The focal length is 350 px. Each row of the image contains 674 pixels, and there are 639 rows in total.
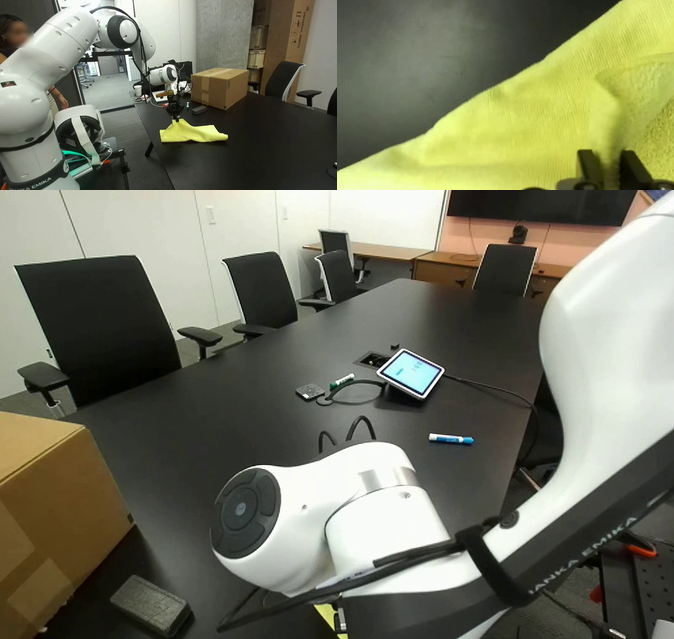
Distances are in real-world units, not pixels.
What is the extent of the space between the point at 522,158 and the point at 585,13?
0.383 ft

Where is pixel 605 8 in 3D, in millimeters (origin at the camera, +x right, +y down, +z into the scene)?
(72, -62, 247)

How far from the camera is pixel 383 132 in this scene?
0.322 meters

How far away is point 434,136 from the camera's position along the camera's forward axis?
28.5cm

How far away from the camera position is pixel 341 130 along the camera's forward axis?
1.121 ft

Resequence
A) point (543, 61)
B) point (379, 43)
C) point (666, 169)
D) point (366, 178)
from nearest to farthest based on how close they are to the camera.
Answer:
point (666, 169)
point (543, 61)
point (366, 178)
point (379, 43)

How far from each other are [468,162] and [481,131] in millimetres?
28

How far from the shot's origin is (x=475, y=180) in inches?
10.44

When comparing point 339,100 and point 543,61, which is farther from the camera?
point 339,100

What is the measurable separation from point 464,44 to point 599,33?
0.373 feet

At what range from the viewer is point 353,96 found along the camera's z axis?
33.9 centimetres

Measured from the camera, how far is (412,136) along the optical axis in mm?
309

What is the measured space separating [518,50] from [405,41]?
10.9 centimetres

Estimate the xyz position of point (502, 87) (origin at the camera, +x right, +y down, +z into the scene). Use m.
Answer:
(-0.002, -0.005, 0.266)

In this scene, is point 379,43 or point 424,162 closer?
point 424,162

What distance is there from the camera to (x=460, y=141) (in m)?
0.276

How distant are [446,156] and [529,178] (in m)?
0.071

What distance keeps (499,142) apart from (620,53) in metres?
0.110

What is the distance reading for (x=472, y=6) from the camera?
0.294m

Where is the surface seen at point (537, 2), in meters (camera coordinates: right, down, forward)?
(0.025, -0.071, 0.270)

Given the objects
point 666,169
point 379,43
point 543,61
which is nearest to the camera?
point 666,169

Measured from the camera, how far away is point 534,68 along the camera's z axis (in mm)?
258

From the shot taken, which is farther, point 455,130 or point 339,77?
point 339,77
